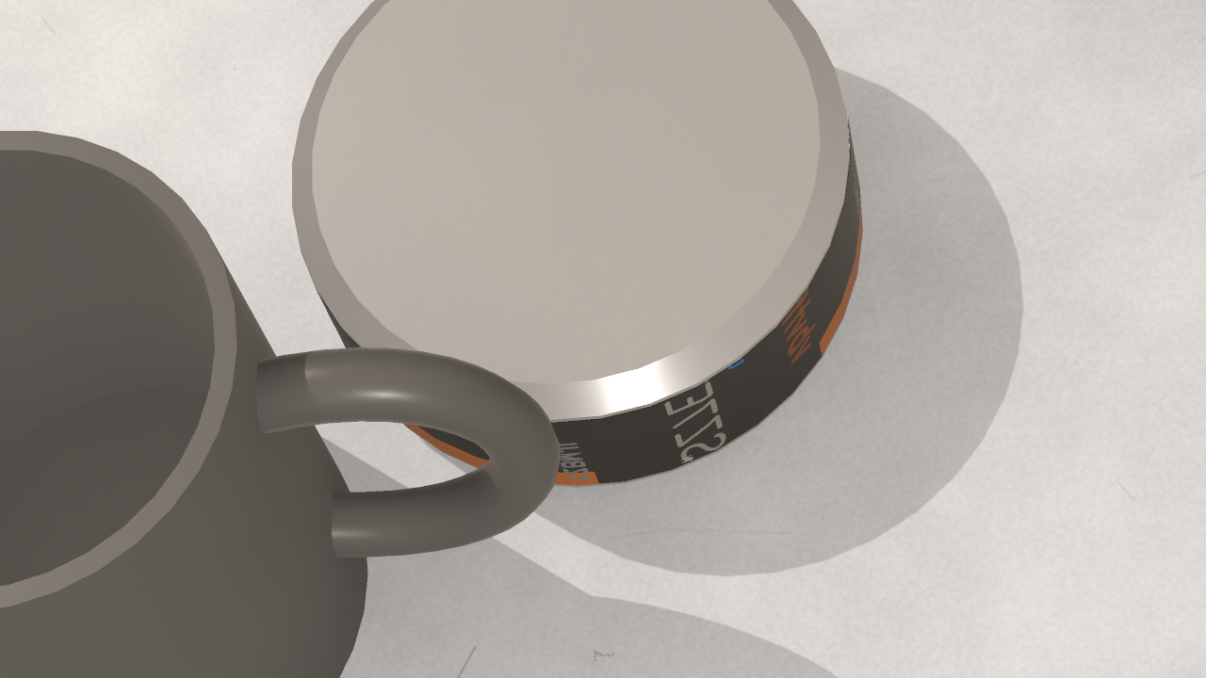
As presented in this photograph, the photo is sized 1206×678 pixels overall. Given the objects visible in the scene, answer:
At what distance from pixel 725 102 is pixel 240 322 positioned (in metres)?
0.095

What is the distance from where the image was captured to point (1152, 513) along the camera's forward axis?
1.784 feet

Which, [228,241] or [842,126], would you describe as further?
[228,241]

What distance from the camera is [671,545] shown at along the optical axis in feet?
1.813

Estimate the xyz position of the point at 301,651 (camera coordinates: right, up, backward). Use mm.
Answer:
(-44, -46, -532)

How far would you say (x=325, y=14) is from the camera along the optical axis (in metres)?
0.599

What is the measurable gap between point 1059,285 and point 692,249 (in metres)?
0.064

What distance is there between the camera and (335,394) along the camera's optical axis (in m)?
0.486

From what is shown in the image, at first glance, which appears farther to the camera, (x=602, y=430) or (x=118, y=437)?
(x=118, y=437)

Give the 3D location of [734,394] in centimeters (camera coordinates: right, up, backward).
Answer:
(2.0, -0.8, -53.9)

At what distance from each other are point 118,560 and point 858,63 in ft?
0.555

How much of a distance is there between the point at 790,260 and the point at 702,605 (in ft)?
0.183

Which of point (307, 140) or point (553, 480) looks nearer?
point (553, 480)

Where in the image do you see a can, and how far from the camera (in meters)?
(588, 211), 0.538 meters

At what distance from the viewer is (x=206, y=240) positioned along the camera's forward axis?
48.5cm

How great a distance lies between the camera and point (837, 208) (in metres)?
0.537

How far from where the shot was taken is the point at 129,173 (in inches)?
19.33

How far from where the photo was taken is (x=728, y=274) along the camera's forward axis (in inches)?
20.89
